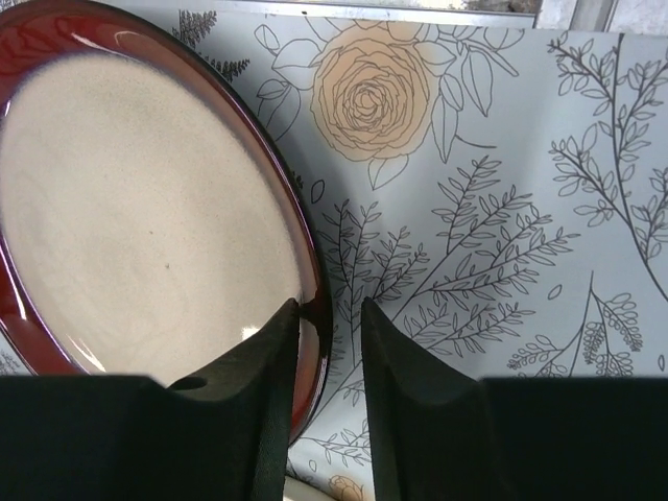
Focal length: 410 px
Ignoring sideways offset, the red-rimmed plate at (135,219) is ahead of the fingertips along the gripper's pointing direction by 1.6 inches.
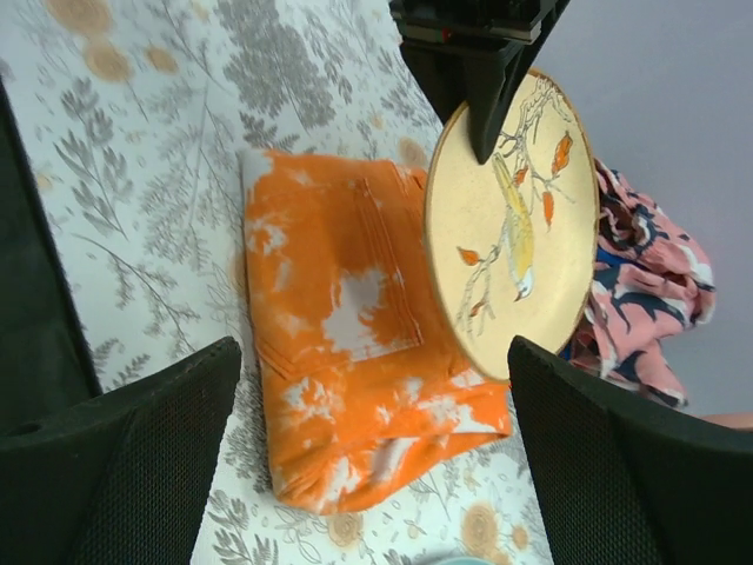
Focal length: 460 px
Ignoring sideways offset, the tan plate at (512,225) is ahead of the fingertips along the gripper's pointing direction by 6.0 inches.
